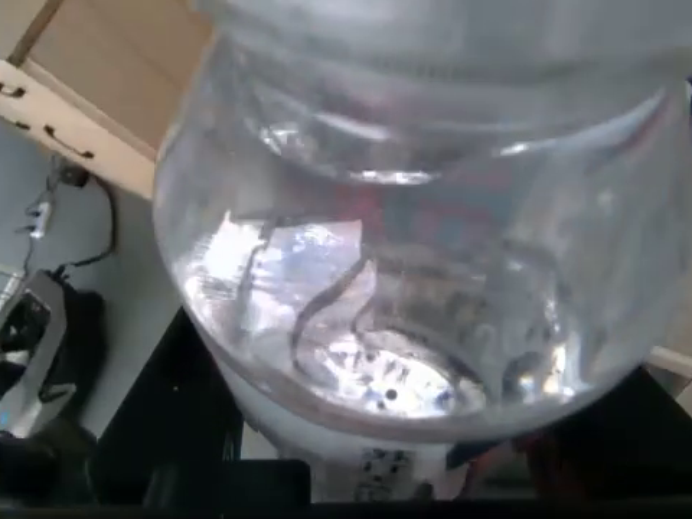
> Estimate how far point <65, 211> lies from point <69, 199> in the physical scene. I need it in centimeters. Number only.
6.1
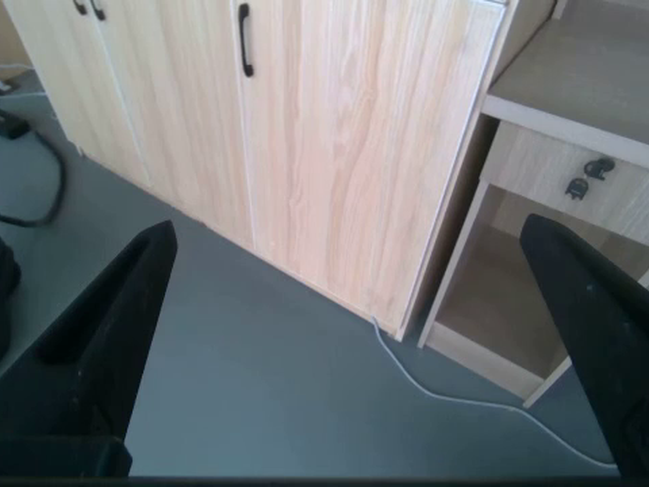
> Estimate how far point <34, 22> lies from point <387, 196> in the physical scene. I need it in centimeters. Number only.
100.6
